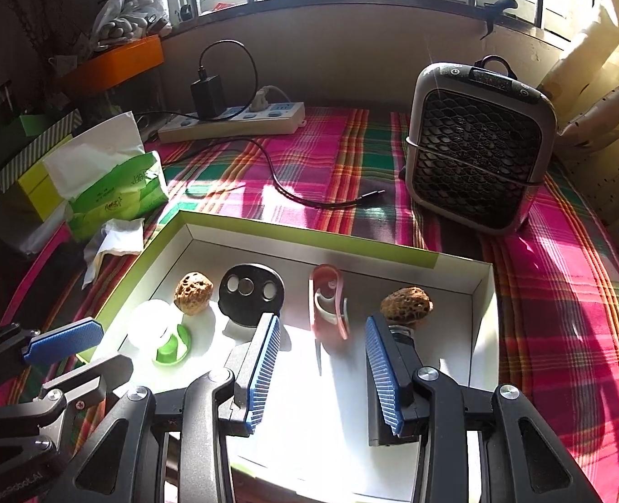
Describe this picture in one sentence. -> Black gripper jaws with blue pads reach over a shallow white box holding walnuts and other small items, on a table with a colourful plaid cloth.
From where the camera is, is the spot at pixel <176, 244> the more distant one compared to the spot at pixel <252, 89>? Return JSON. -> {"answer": false}
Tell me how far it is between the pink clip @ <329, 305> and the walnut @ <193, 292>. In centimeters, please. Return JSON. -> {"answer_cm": 8.9}
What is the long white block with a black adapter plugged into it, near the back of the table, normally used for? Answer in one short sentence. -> It is used to supply mains power to several electrical devices.
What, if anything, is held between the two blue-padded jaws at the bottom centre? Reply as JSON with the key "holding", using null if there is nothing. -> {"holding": null}
